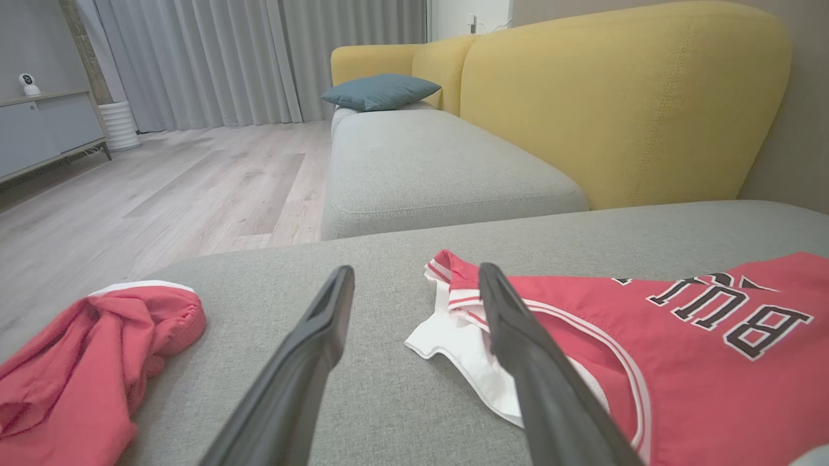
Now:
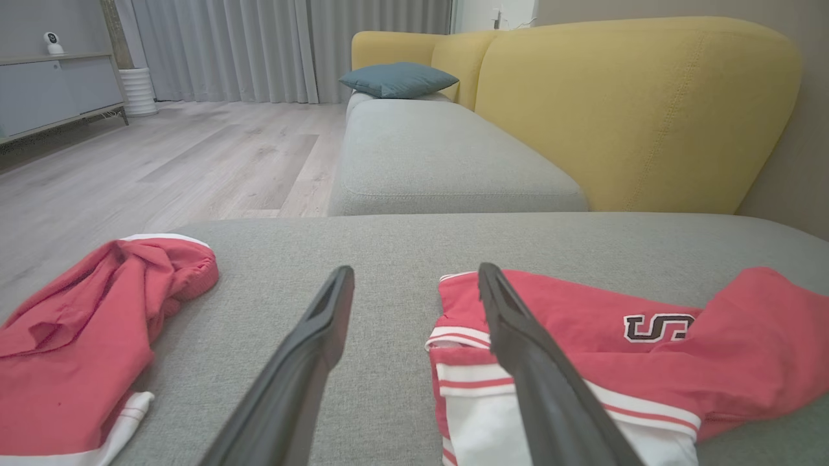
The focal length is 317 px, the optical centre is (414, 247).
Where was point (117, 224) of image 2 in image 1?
[104, 264]
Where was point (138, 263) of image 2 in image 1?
[114, 320]
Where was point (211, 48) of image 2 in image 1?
[190, 76]
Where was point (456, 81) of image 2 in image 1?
[438, 88]
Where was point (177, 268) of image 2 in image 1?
[159, 320]
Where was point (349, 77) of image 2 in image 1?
[331, 94]
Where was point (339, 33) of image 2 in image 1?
[317, 51]
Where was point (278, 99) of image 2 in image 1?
[261, 121]
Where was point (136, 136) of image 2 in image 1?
[120, 170]
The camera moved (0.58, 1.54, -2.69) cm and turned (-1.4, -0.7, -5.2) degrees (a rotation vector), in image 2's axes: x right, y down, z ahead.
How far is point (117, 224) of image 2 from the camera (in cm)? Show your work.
Same point in image 1: (104, 264)
Lens distortion: too large to triangulate
Depth by eye: about 110.0 cm
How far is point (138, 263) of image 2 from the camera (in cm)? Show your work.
Same point in image 1: (114, 320)
Lens distortion: too large to triangulate
Depth by eye: about 26.0 cm
